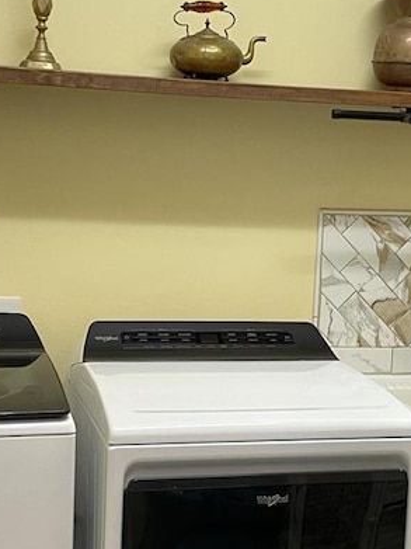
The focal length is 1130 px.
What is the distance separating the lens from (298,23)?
2.86 metres

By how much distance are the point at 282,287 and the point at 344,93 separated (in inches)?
20.8

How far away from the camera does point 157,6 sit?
9.10 ft

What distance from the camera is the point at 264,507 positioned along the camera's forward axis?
2228 millimetres

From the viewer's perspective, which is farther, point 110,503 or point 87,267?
point 87,267

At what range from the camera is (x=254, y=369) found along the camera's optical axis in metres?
2.63

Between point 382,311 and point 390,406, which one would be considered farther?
point 382,311

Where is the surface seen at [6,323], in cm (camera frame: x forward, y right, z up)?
(267, -47, -12)

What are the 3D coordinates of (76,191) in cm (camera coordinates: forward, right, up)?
(278, -31, 20)

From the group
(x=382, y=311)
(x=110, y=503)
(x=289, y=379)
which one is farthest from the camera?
(x=382, y=311)

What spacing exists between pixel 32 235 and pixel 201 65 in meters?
0.57

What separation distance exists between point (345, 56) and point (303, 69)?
0.39 ft

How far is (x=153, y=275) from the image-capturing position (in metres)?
2.84

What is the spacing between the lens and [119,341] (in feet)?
8.86

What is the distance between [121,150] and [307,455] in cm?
95

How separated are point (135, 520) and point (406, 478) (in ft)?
1.88

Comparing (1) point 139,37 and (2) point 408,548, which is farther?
(1) point 139,37

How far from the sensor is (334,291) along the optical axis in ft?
9.72

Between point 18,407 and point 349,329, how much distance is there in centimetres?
111

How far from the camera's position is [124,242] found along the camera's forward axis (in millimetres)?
2819

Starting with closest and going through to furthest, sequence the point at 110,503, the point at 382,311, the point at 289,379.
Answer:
the point at 110,503, the point at 289,379, the point at 382,311

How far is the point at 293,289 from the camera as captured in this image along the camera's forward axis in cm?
294

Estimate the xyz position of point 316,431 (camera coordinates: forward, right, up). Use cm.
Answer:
(225, 22, -31)
